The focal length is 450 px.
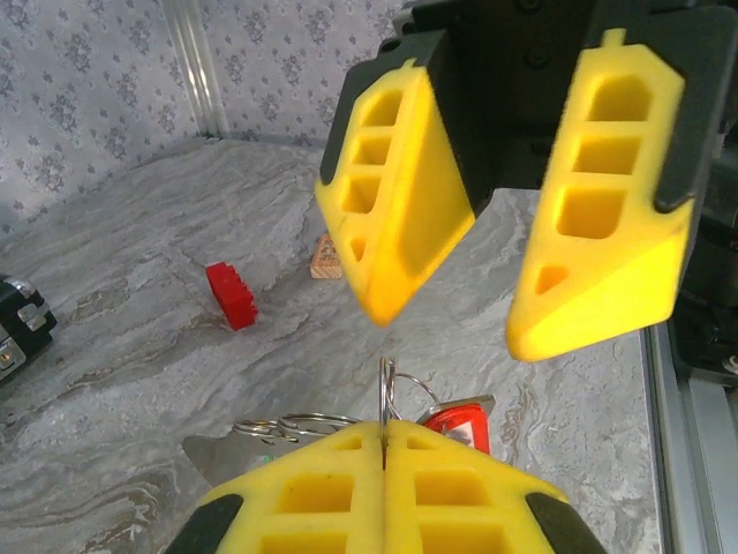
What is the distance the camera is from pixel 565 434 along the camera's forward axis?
0.295m

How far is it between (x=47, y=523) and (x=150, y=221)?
0.375 meters

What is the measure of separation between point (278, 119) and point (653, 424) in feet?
2.441

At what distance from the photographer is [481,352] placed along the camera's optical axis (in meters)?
0.356

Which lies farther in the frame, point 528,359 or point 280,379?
point 280,379

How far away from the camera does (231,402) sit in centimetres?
33.2

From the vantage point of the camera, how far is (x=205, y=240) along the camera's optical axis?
51.5cm

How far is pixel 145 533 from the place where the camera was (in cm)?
26.0

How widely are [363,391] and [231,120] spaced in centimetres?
70.8

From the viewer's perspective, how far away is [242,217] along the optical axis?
0.553 metres

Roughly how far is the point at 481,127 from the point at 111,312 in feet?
1.327

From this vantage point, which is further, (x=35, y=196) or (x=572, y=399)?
(x=35, y=196)

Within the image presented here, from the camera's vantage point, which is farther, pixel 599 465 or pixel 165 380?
pixel 165 380

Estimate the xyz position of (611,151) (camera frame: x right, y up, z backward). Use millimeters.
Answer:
(45, 24, -86)

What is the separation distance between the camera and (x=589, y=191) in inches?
3.29

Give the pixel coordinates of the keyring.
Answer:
[385,386]

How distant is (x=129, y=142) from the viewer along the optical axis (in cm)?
72.3

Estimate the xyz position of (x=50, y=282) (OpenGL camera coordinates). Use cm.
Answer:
(-33.9, -0.5, -46.7)
